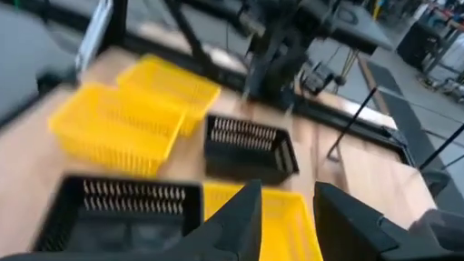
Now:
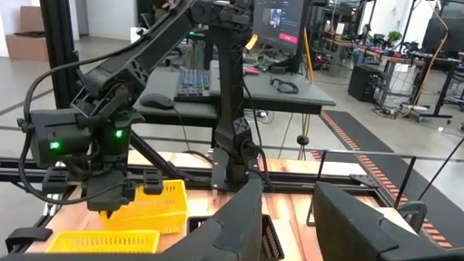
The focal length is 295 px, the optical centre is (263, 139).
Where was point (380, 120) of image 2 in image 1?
[418, 88]
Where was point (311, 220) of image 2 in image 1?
[332, 154]
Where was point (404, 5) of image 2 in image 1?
out of view
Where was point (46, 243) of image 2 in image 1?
[74, 92]
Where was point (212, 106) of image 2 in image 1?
[262, 11]
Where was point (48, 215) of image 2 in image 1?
[79, 68]
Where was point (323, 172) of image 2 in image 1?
[359, 115]
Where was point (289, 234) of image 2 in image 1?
[307, 159]
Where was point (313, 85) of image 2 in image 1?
[374, 23]
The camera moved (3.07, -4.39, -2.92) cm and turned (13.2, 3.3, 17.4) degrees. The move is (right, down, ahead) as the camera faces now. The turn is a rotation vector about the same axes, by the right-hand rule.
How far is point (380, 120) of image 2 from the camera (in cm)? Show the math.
Same point in image 1: (418, 88)
Lens distortion: small
Corrected for the turn = (418, 88) rotated by (-13.2, -3.3, -17.4) degrees = (382, 117)
Parallax in y = 117 - 120 = -3 px, too small to triangulate
Depth by eye: about 384.4 cm
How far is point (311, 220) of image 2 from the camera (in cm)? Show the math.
Same point in image 1: (332, 154)
Lens distortion: small
Corrected for the turn = (332, 154) rotated by (-13.2, -3.3, -17.4) degrees = (328, 203)
Parallax in x = 328 - 311 = 17 px
Pixels from centre = 328 - 263 = 65 px
Depth = (focal length * move right - pixels from centre * move ahead) / parallax = (295 * 3.07 - 65 * (-2.92)) / 17 = (905.65 - (-189.8)) / 17 = 1095.45 / 17 = 64.4 cm
